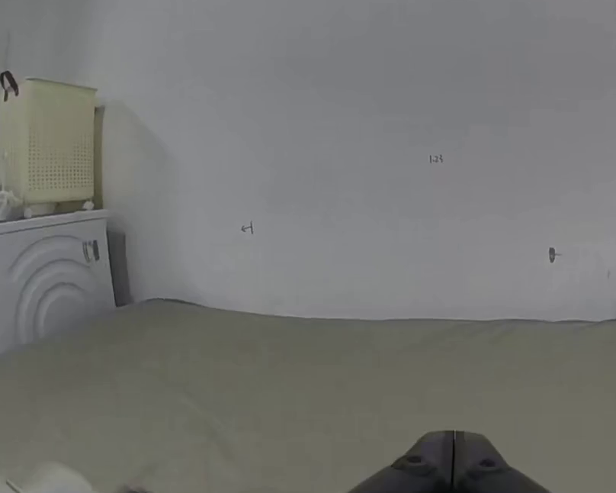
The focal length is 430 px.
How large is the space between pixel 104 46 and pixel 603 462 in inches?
87.28

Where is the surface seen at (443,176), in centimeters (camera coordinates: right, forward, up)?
(38.4, 119.9, 20.4)

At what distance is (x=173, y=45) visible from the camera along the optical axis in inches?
62.38

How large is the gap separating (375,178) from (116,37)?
4.518 feet

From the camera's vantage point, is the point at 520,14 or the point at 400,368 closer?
the point at 400,368

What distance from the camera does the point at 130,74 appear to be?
66.66 inches

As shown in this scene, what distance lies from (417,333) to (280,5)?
1161 millimetres

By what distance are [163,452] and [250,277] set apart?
93.0 cm

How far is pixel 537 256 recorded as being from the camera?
43.50 inches

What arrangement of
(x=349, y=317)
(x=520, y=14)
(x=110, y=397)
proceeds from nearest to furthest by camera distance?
(x=110, y=397) < (x=520, y=14) < (x=349, y=317)

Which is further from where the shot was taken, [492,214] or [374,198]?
[374,198]

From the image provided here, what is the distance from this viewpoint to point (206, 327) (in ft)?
4.149

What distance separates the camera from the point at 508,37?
107.1 cm

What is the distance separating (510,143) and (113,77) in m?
1.631

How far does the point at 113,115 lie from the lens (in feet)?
5.733

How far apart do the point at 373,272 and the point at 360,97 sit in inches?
21.28

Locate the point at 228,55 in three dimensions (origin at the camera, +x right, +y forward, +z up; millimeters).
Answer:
(-320, 1477, 666)

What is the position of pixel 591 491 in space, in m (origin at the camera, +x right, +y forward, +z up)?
(0.309, 0.377, -0.299)

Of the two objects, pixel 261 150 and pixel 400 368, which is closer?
pixel 400 368

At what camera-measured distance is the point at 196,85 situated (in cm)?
154.6

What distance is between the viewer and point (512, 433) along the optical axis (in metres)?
0.546

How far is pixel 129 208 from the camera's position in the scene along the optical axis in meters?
1.742

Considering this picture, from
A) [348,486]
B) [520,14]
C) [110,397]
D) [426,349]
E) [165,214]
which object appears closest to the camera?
[348,486]
